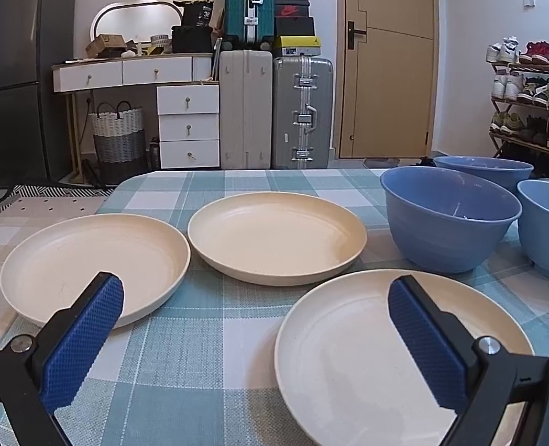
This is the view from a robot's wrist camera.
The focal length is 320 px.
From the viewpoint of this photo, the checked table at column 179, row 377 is 9.0 in away.
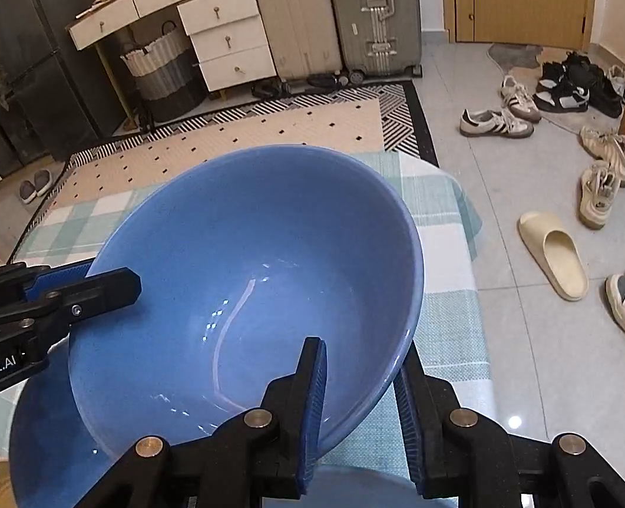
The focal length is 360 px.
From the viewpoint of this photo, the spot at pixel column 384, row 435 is 9.3 in away.
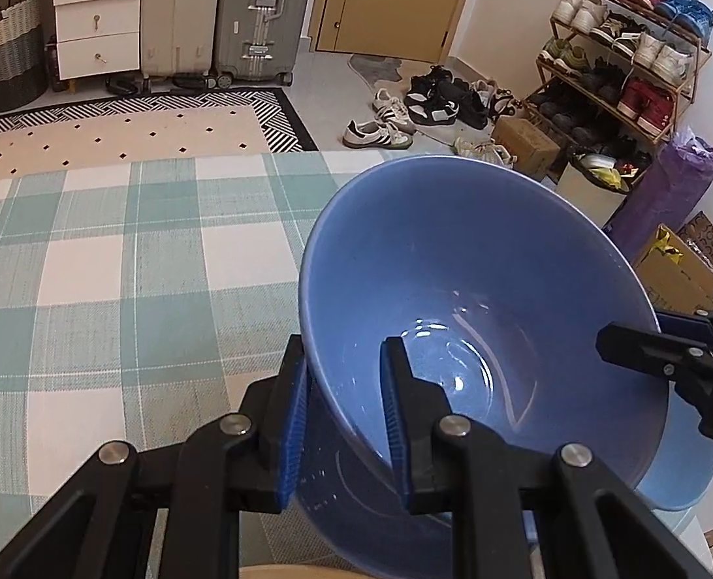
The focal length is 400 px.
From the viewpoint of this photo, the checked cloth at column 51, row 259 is 13.9 in away.
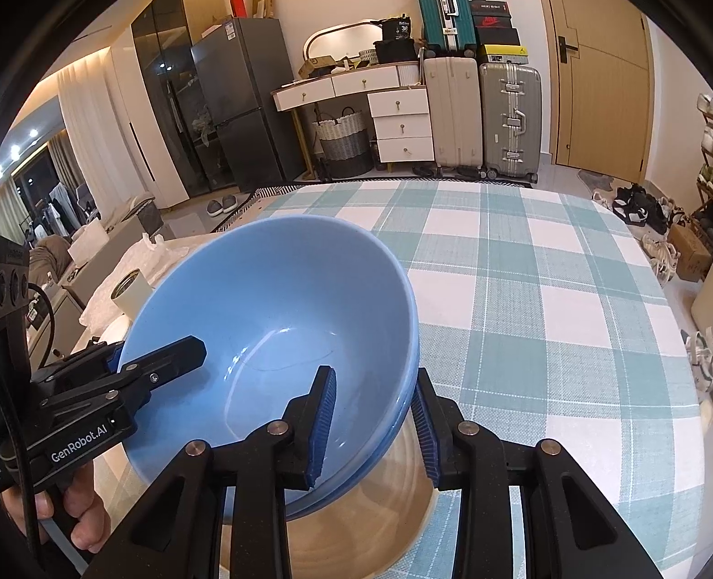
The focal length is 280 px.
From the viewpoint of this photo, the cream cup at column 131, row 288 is 16.3 in away.
